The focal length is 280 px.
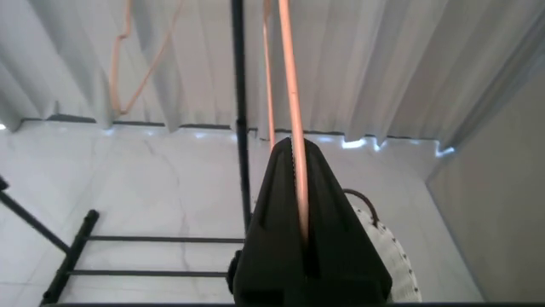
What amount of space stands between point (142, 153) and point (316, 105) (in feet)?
3.216

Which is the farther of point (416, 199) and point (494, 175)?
point (416, 199)

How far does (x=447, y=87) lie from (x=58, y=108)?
84.73 inches

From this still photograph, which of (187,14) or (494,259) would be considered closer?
(494,259)

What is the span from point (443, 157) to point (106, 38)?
73.52 inches

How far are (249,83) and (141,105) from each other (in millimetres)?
660

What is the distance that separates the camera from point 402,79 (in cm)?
130.1

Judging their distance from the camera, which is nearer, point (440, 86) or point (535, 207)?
point (535, 207)

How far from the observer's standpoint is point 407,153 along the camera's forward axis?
156.0 centimetres

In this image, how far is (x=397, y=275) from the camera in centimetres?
72.3

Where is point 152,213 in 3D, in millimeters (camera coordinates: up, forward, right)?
(-271, 1257, -540)

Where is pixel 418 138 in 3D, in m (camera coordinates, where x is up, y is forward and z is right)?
(0.093, 1.620, 0.880)

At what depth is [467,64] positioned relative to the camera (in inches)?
49.78

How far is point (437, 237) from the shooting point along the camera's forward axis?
1.235 metres

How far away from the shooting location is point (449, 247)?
1203 mm

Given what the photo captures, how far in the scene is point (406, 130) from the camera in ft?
5.200

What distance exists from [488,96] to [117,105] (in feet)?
6.357

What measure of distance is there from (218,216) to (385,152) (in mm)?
988

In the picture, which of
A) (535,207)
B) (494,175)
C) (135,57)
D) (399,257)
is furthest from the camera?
(135,57)

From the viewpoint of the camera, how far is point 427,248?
1197mm

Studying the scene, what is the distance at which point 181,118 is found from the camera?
1.598 m

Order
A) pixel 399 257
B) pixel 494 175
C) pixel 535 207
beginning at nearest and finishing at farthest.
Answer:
pixel 399 257, pixel 535 207, pixel 494 175

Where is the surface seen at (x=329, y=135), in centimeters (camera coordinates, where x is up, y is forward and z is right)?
(11.2, 161.9, 34.7)
